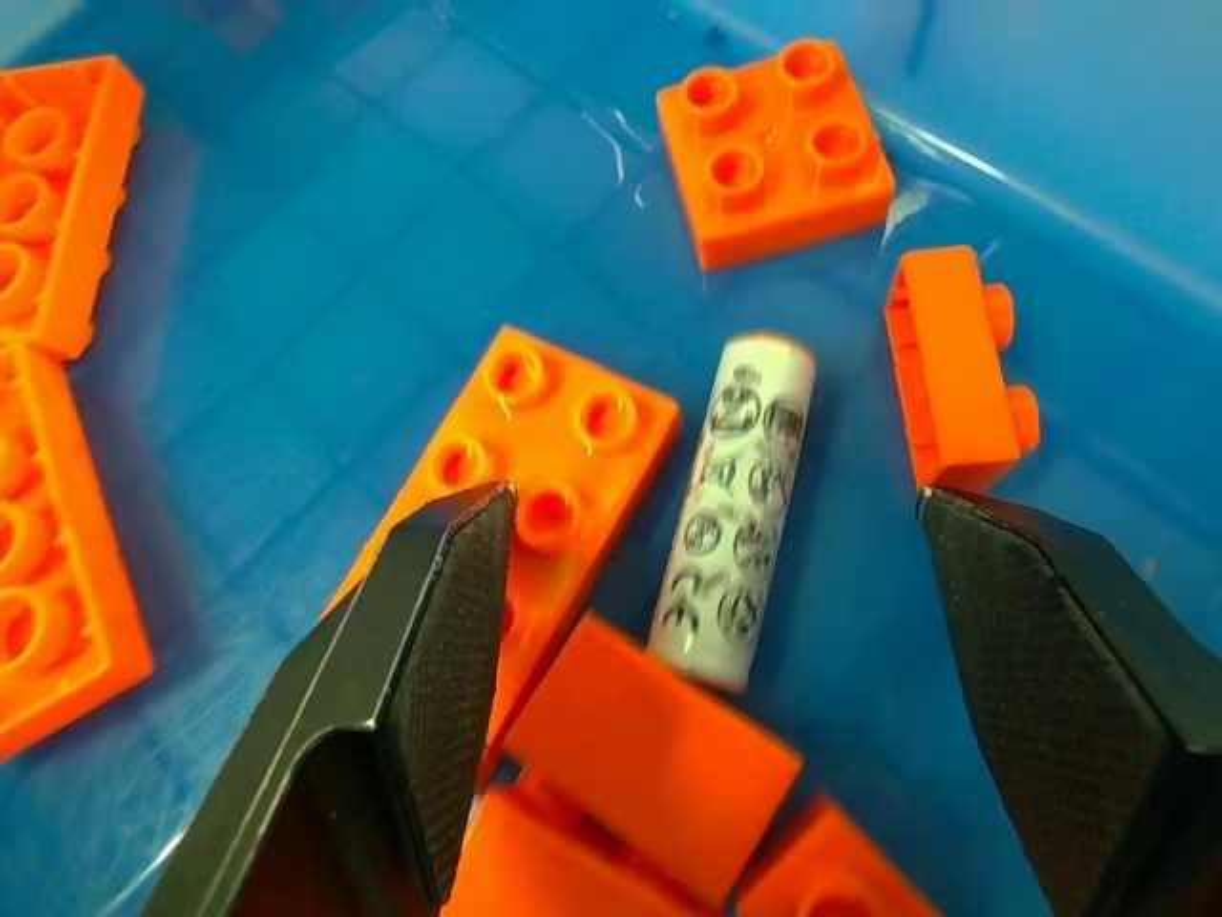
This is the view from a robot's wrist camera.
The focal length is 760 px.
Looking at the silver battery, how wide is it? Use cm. 1.4 cm.
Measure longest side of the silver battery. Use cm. 4.8 cm.
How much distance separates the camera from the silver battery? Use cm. 10.1 cm.
